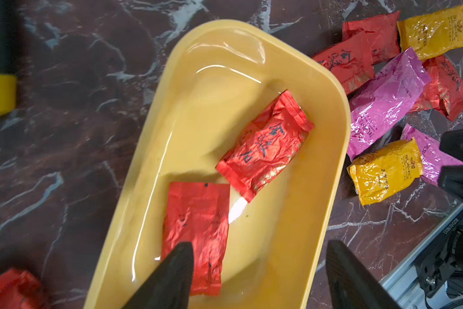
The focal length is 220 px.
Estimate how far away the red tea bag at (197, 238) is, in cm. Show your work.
True size ≈ 5.4 cm
Edge pixels: (162, 236), (226, 240)
Size in the image = sqrt((226 - 162)^2 + (240 - 236)^2) = 64 px
Depth = focal length * true size / size in the image = 220 * 5.4 / 64 = 18.6 cm
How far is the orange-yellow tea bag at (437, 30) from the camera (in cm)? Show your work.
True size ≈ 5.3 cm
Edge pixels: (433, 13), (443, 53)
Size in the image = sqrt((443 - 433)^2 + (53 - 13)^2) = 41 px
Depth = focal length * true size / size in the image = 220 * 5.3 / 41 = 28.4 cm
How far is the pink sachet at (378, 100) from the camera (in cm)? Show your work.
True size ≈ 6.0 cm
Edge pixels: (364, 85), (397, 121)
Size in the image = sqrt((397 - 364)^2 + (121 - 85)^2) = 49 px
Depth = focal length * true size / size in the image = 220 * 6.0 / 49 = 26.9 cm
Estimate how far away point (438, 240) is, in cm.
36.8
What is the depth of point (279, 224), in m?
0.241
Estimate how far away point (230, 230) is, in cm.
22.5
